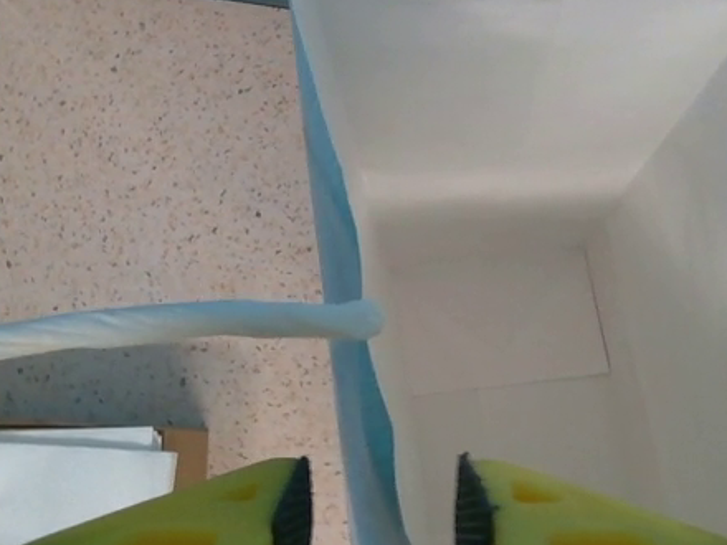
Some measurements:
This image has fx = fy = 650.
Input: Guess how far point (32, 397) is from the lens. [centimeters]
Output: approximately 37.1 cm
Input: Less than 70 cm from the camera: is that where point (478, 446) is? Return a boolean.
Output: true
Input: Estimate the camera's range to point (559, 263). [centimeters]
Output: approximately 35.5 cm
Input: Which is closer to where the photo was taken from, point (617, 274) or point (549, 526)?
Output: point (549, 526)
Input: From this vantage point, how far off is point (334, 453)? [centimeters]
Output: approximately 34.4 cm
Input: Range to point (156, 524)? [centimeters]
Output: approximately 7.0 cm
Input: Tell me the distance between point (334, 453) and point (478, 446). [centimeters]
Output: approximately 7.6 cm
